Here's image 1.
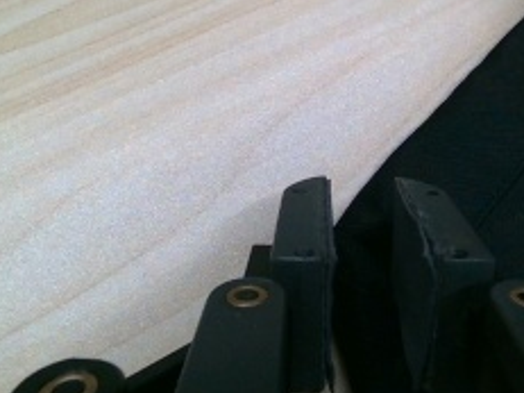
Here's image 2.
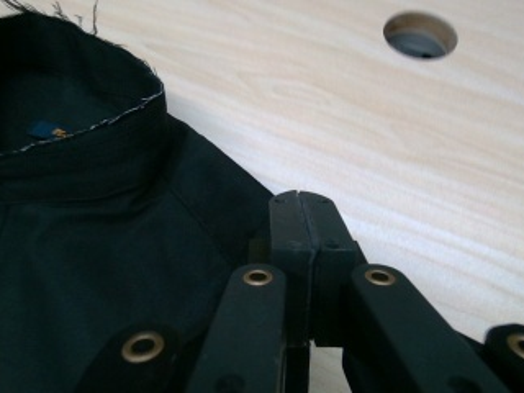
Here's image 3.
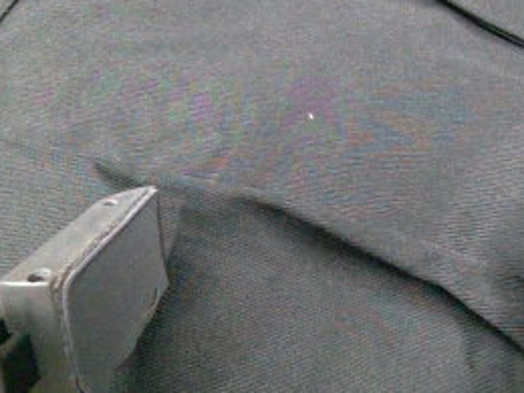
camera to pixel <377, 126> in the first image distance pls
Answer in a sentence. That's 12.3 cm.
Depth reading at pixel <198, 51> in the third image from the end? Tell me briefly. 13.4 cm, roughly.
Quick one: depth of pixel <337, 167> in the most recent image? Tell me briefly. Roughly 11.0 cm.
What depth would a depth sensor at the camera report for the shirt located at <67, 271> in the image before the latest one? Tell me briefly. 16.8 cm from the camera.
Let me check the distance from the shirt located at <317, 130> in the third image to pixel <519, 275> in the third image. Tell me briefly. 6.1 cm or so.
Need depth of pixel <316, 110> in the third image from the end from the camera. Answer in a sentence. Pixel <316, 110> in the third image from the end sits about 12.6 cm away.
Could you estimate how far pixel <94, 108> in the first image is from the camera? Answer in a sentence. I'd estimate 12.9 cm.
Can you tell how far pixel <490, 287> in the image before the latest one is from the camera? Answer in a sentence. I'd estimate 16.3 cm.
